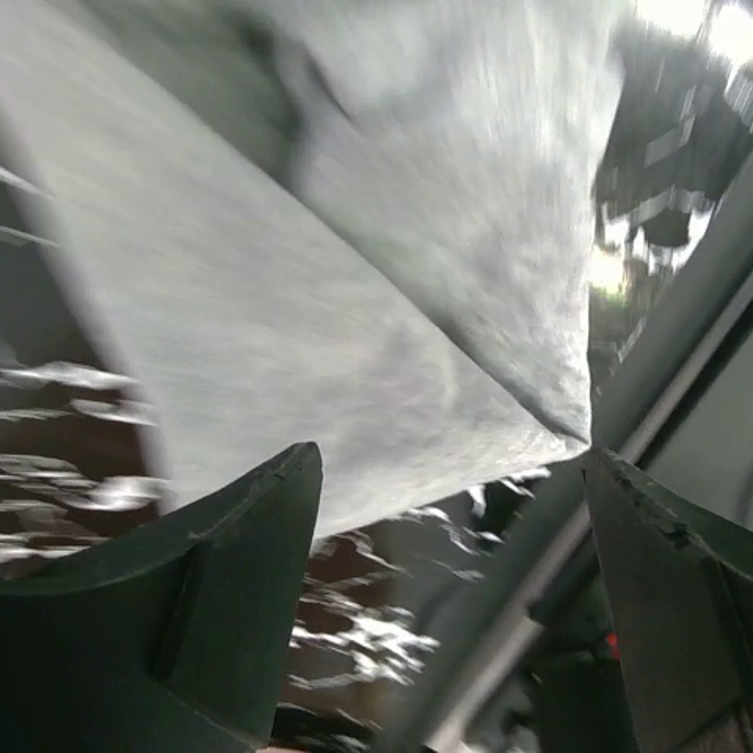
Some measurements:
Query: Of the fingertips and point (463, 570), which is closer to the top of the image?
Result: The fingertips are nearer the top of the image than point (463, 570).
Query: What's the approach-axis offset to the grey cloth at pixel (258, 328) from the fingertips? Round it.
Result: Roughly 3 inches.
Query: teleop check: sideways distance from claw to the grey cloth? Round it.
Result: For the grey cloth: 3 inches left.
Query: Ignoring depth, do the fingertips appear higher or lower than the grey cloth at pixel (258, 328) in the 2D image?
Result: The fingertips are lower in the 2D image.
